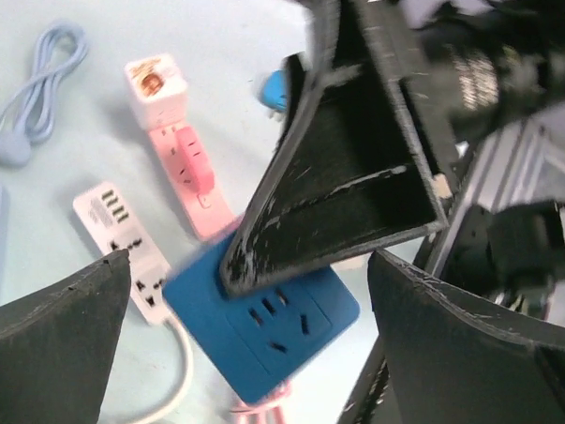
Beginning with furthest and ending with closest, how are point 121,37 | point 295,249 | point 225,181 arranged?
point 121,37, point 225,181, point 295,249

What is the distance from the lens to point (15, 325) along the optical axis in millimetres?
77

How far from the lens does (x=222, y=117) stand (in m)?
0.532

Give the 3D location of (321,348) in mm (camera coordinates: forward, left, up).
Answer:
(157, -15, -52)

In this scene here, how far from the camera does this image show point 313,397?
42.5 cm

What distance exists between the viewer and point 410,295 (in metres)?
0.110

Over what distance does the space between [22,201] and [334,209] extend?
0.412 m

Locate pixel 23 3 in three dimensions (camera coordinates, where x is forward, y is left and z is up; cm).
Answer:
(52.4, 35.8, 28.9)

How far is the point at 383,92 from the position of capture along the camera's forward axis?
0.139 m

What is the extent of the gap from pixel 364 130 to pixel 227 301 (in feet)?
0.265

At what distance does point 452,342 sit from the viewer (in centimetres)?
8.8

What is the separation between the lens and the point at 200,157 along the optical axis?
405 mm

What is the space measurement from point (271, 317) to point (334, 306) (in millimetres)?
25

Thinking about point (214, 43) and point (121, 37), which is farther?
point (214, 43)

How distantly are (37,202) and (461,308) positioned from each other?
1.507 feet

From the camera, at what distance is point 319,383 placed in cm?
43.2

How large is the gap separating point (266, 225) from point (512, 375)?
91 millimetres

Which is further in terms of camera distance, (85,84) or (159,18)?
(159,18)

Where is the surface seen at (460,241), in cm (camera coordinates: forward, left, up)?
(53.4, -22.7, -3.8)

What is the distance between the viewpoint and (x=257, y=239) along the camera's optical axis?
0.476 ft

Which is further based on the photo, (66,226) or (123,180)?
(123,180)

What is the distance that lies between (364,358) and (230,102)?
0.362m

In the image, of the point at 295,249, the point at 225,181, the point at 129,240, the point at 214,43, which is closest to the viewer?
the point at 295,249
